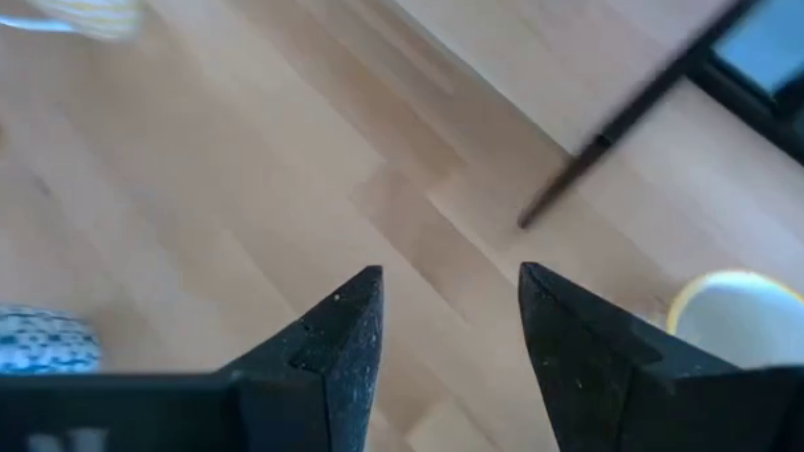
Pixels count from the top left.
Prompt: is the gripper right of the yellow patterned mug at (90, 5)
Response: yes

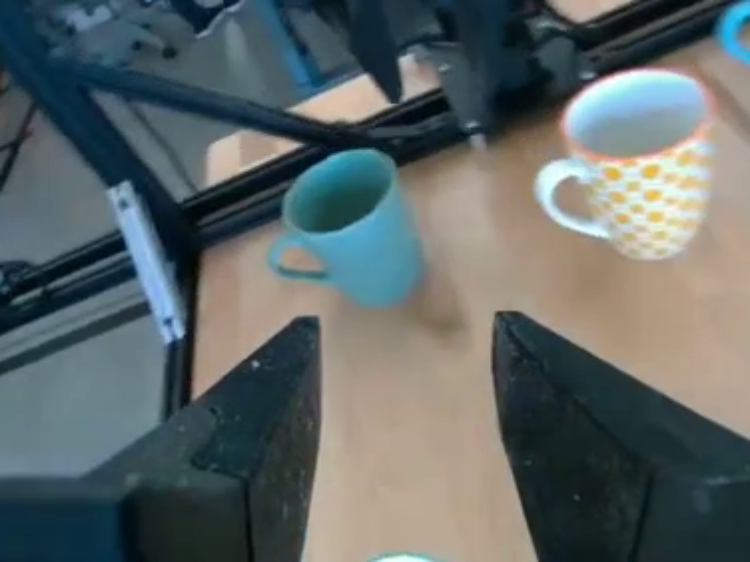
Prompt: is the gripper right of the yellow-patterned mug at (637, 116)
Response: no

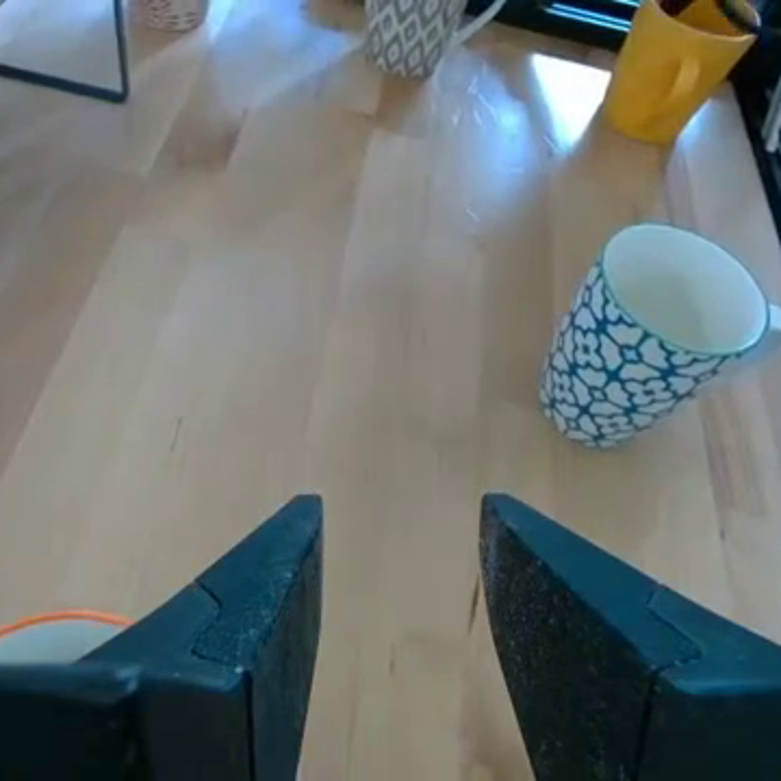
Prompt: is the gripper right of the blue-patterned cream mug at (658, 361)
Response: no

